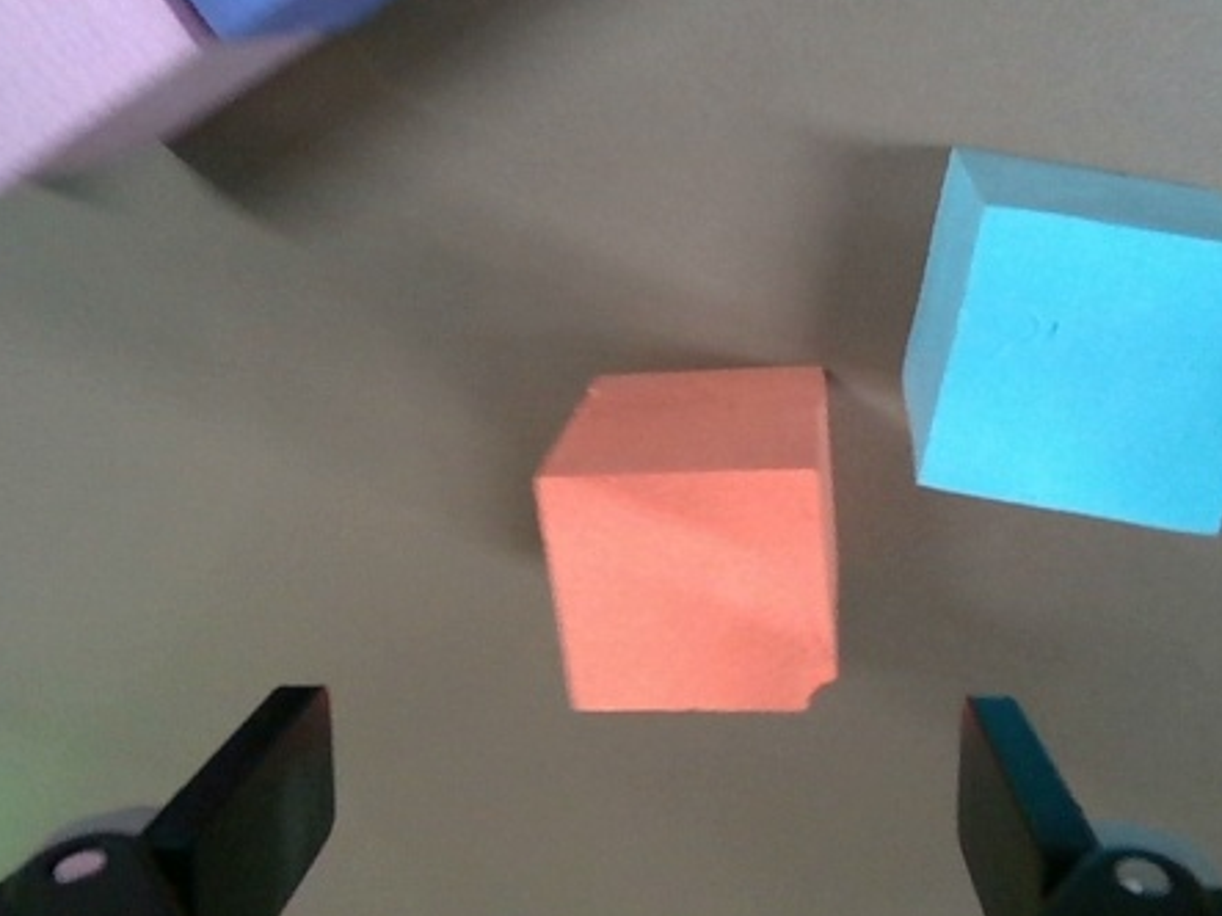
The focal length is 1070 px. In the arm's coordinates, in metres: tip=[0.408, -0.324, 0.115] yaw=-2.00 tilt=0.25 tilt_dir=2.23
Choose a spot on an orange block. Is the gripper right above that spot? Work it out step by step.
Orange block: pixel (688, 542)
Spot straight below the gripper: (700, 552)
Error right in the picture ≈ -0.002 m
Error up in the picture ≈ 0.002 m
Picture right, in the arm's axes = (cos(yaw), sin(yaw)) = (cos(-2.00), sin(-2.00)) = (-0.416, -0.909)
Picture up, in the arm's axes = (-sin(yaw), cos(yaw)) = (0.909, -0.416)
Move = error right × picture right + error up × picture up = -0.002 × (-0.416, -0.909) + 0.002 × (0.909, -0.416) = (0.003, 0.001) m
Goal = tip + move = (0.408, -0.324) + (0.003, 0.001) = (0.411, -0.323) m
Distance to move = √(0.003² + 0.001²) = 0.003 m
Lined up (within 0.02 m)? 0.003 < 0.02, so yes
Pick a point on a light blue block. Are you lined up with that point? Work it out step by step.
Light blue block: pixel (1102, 346)
Spot straight below the gripper: (700, 552)
Error right in the picture ≈ 0.078 m
Error up in the picture ≈ 0.047 m
Picture right, in the arm's axes = (cos(yaw), sin(yaw)) = (cos(-2.00), sin(-2.00)) = (-0.416, -0.909)
Picture up, in the arm's axes = (-sin(yaw), cos(yaw)) = (0.909, -0.416)
Move = error right × picture right + error up × picture up = 0.078 × (-0.416, -0.909) + 0.047 × (0.909, -0.416) = (0.010, -0.090) m
Goal = tip + move = (0.408, -0.324) + (0.010, -0.090) = (0.418, -0.414) m
Distance to move = √(0.010² + (-0.090)²) = 0.091 m
Lined up (within 0.02 m)? 0.091 ≥ 0.02, so no
